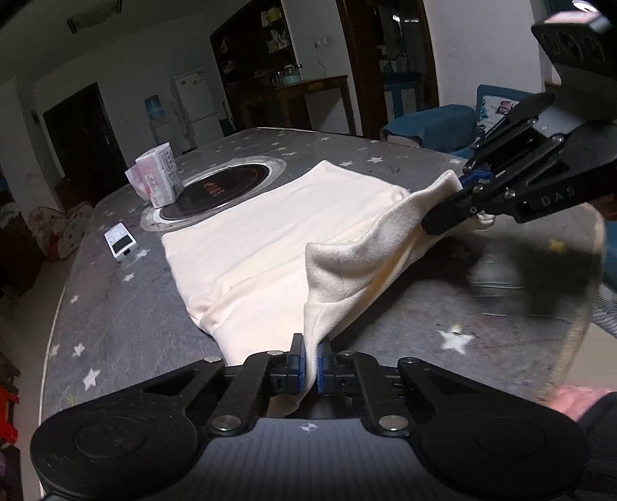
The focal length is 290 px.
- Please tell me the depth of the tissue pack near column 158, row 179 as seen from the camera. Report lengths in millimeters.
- 504 mm
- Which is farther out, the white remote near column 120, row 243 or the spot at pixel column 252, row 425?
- the white remote near column 120, row 243
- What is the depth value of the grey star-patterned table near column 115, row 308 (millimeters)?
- 287 mm
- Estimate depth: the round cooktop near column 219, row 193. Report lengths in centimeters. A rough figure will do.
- 51 cm
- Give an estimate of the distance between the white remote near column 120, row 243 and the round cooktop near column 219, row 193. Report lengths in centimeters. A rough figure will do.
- 21 cm
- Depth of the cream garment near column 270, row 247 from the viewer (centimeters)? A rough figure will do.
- 30 cm
